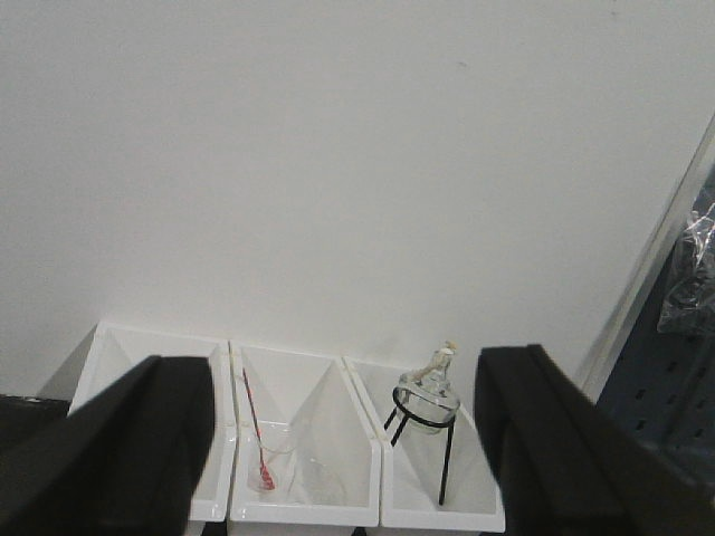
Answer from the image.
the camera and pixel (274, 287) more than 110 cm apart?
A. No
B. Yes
A

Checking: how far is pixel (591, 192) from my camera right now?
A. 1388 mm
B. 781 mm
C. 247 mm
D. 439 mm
B

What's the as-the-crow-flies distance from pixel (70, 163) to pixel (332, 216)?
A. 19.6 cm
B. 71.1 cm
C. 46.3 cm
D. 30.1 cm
D

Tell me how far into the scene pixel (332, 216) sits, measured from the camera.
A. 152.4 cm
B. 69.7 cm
B

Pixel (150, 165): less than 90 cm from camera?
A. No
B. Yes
B

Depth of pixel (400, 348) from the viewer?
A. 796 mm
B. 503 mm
A

